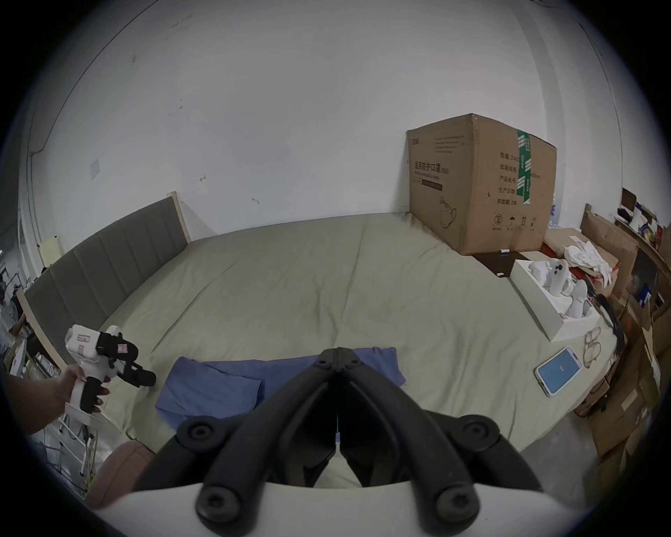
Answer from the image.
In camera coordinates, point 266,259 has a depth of 72.2 centimeters.
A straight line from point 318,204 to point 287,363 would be 94.7 centimeters long.
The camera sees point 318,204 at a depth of 110.5 centimeters.
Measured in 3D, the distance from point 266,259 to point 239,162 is 68.4 centimeters.
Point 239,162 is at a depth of 95.1 centimeters.
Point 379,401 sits 6.1 centimeters from the camera.
